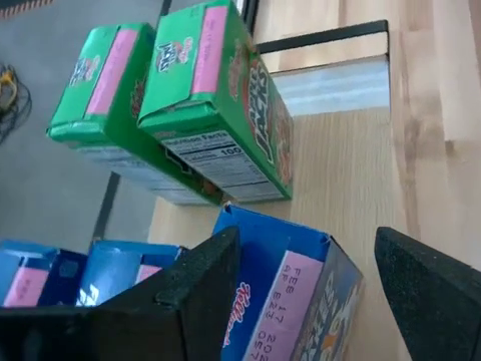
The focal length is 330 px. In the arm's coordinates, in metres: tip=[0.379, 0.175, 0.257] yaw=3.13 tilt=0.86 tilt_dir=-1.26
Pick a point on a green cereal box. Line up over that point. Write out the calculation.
Green cereal box: pixel (214, 115)
Spot straight below the gripper: (309, 240)
Gap right in the image ~ -0.038 m
Gap up in the image ~ 0.058 m
Image right, in the arm's axes = (cos(yaw), sin(yaw)) = (cos(3.13), sin(3.13)) = (-1.000, 0.012)
Image up, in the arm's axes = (-sin(yaw), cos(yaw)) = (-0.012, -1.000)
Move = gap right * image right + gap up * image up = -0.038 * (-1.000, 0.012) + 0.058 * (-0.012, -1.000) = (0.037, -0.058) m
Goal = tip + move = (0.379, 0.175) + (0.037, -0.058) = (0.416, 0.117) m
Distance to move = sqrt(0.037**2 + (-0.058)**2) = 0.069 m
Lined up before the move (within 0.02 m)? 0.069 >= 0.02, so no
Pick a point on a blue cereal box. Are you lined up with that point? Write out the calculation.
Blue cereal box: pixel (30, 277)
Spot straight below the gripper: (309, 240)
Gap right in the image ~ -0.114 m
Gap up in the image ~ -0.007 m
Image right, in the arm's axes = (cos(yaw), sin(yaw)) = (cos(3.13), sin(3.13)) = (-1.000, 0.012)
Image up, in the arm's axes = (-sin(yaw), cos(yaw)) = (-0.012, -1.000)
Move = gap right * image right + gap up * image up = -0.114 * (-1.000, 0.012) + (-0.007) * (-0.012, -1.000) = (0.114, 0.006) m
Goal = tip + move = (0.379, 0.175) + (0.114, 0.006) = (0.493, 0.181) m
Distance to move = sqrt(0.114**2 + 0.006**2) = 0.114 m
Lined up (within 0.02 m)? 0.114 >= 0.02, so no
